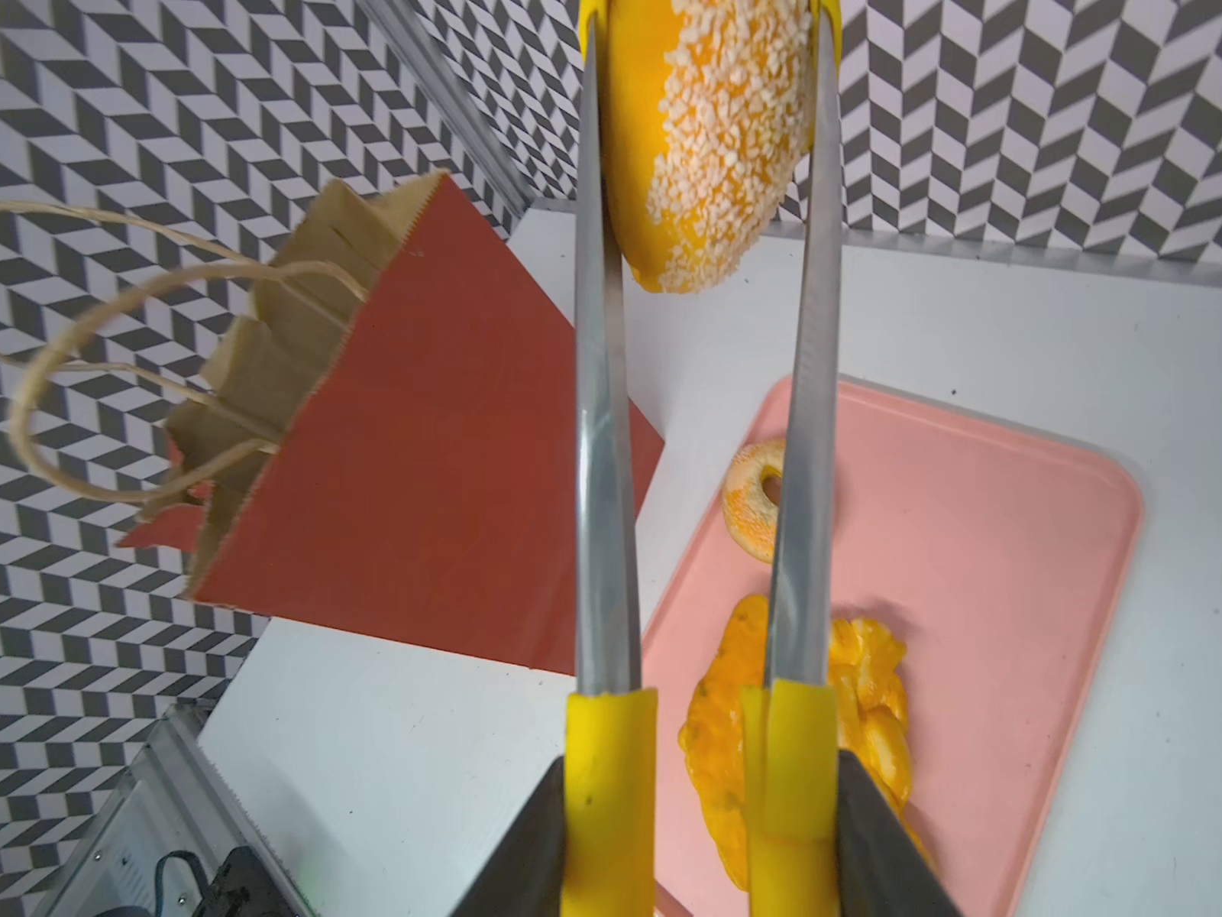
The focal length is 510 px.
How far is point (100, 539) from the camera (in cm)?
48.3
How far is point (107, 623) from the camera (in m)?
0.504
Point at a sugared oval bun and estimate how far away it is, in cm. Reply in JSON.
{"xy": [706, 93], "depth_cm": 10.8}
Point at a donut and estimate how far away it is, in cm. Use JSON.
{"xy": [752, 510], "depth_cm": 38.1}
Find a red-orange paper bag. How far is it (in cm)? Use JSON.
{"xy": [401, 529], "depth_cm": 24.8}
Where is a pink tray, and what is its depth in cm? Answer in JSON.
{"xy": [987, 520], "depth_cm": 35.9}
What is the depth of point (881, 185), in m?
0.427
